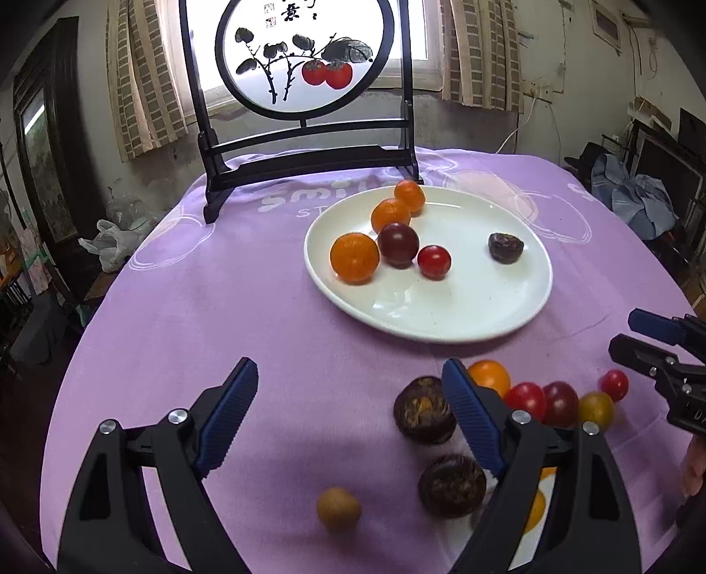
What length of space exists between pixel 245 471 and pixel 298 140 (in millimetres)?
1074

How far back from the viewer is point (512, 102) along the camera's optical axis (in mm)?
670

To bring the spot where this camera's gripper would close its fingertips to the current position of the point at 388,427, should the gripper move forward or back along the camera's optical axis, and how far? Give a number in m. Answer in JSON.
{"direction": "forward", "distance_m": 0.034}

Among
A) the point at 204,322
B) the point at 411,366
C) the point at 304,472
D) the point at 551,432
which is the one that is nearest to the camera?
the point at 551,432

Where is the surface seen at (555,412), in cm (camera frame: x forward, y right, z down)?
(12.3, 13.2, 7.8)

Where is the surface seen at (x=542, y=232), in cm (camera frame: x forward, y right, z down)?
(30.4, 27.0, -8.2)

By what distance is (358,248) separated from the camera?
9.28 inches

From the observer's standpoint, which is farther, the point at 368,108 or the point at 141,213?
the point at 141,213

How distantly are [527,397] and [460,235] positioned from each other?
219 mm

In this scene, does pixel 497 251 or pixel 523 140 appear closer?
pixel 497 251

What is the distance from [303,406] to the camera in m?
0.18

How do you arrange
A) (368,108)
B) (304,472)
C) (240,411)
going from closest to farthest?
1. (240,411)
2. (304,472)
3. (368,108)

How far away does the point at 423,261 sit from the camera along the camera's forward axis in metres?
0.24

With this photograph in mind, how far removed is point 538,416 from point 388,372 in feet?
0.37

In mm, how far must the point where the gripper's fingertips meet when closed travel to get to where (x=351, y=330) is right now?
94

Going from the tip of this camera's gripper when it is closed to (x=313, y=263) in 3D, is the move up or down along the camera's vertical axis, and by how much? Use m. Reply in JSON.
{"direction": "up", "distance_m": 0.059}

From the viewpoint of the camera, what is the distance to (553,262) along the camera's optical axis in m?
0.26

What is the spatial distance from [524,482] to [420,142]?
1.15 m

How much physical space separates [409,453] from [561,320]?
196mm

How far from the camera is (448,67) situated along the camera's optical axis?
0.65 meters

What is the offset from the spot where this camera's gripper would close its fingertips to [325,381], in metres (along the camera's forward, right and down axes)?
(0.062, -0.017, 0.032)

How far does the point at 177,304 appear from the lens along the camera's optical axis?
254 millimetres

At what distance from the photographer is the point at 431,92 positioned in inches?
31.57

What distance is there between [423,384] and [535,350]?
116 millimetres

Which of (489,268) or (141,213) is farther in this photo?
(141,213)

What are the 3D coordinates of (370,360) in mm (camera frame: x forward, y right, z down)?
(204, 17, 53)

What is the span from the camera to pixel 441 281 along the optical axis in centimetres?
25.0
